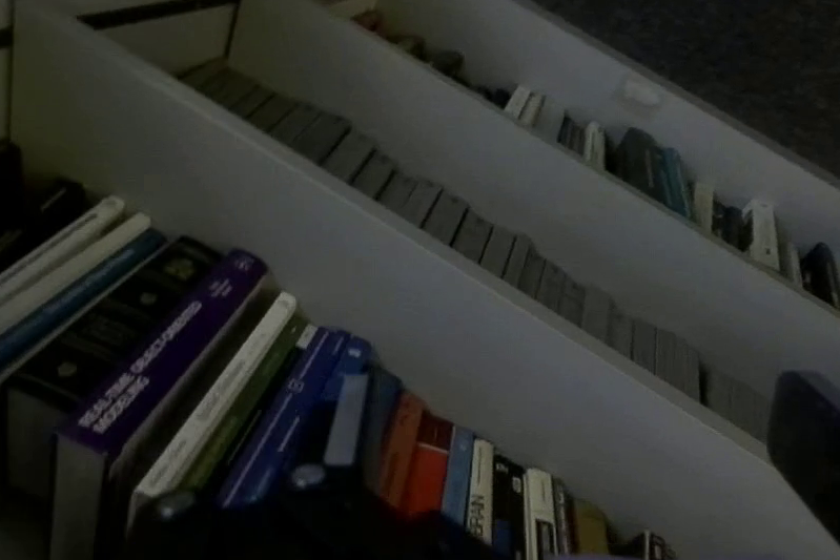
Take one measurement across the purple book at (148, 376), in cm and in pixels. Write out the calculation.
Physical size ≈ 23.4 cm
Endpoints: (49, 553), (205, 277)
Size in pixels = √((205 - 49)² + (553 - 277)²) = 317 px
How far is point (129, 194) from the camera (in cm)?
65.8
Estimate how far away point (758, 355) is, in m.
0.845
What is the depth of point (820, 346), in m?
0.818
